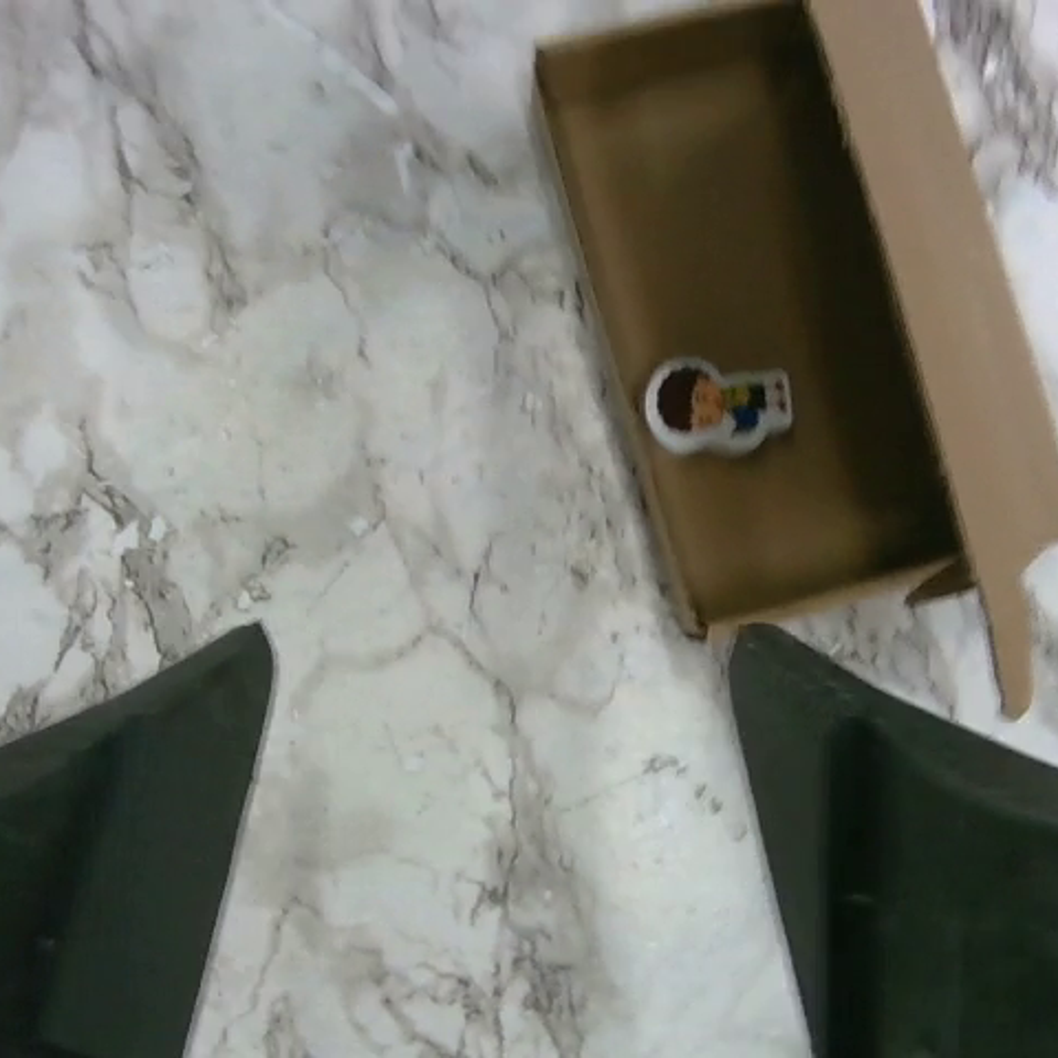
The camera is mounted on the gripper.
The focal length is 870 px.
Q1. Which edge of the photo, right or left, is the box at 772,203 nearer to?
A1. right

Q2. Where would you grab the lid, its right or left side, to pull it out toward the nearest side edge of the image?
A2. right

